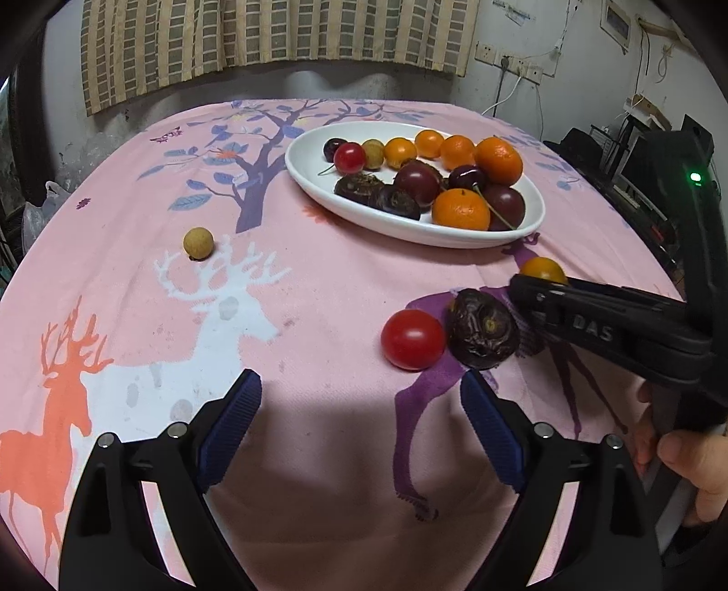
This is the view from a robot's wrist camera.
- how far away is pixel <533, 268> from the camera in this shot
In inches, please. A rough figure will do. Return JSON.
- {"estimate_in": 6}
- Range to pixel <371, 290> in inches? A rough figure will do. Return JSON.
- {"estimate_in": 7}
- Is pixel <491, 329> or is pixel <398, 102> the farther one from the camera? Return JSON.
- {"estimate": "pixel <398, 102>"}
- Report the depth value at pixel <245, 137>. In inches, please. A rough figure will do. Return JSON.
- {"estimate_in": 13}
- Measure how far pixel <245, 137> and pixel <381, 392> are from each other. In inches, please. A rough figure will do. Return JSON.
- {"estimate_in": 15}
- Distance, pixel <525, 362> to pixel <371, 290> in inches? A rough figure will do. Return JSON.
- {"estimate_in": 4}
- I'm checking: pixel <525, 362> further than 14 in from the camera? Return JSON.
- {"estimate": false}
